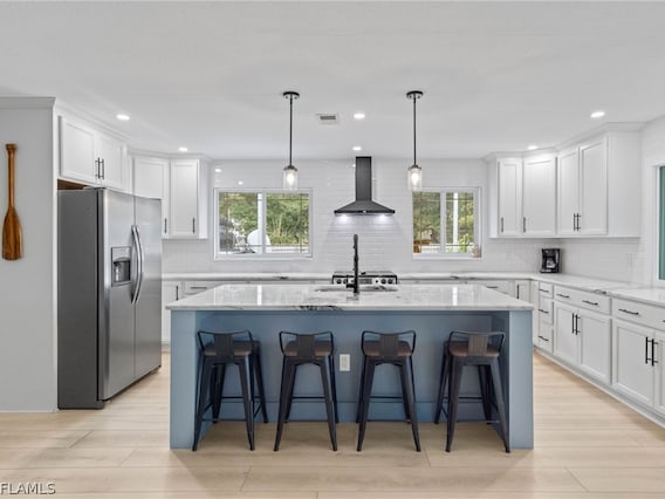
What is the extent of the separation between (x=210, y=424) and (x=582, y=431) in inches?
101

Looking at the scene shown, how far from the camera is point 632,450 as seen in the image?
2771mm

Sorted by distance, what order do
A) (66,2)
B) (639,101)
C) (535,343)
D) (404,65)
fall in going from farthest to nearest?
1. (535,343)
2. (639,101)
3. (404,65)
4. (66,2)

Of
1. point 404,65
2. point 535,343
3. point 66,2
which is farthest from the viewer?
point 535,343

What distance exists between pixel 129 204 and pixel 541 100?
11.5 ft

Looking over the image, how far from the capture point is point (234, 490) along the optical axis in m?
2.39

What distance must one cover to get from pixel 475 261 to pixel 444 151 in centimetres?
154

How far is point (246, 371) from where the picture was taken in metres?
2.85

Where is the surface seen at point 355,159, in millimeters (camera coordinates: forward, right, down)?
(5857, 298, -1158)

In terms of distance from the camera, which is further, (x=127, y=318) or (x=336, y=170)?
(x=336, y=170)

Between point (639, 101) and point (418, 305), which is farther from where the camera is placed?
point (639, 101)

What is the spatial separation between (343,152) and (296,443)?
3.58m

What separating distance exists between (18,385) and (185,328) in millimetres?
1694

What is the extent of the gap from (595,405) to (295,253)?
12.6 ft

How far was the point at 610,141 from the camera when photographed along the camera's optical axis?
13.9ft

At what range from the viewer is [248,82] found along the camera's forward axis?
3.14 meters

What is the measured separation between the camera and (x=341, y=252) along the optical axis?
6015 millimetres

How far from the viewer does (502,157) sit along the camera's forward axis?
219 inches

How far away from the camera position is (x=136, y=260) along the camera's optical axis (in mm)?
4054

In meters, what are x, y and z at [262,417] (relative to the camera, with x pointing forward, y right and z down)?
(3.25, -0.49, 1.20)

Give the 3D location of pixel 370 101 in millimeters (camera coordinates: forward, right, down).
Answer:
(3525, 298, -1154)

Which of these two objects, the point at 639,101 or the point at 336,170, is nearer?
the point at 639,101

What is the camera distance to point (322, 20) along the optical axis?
225 cm
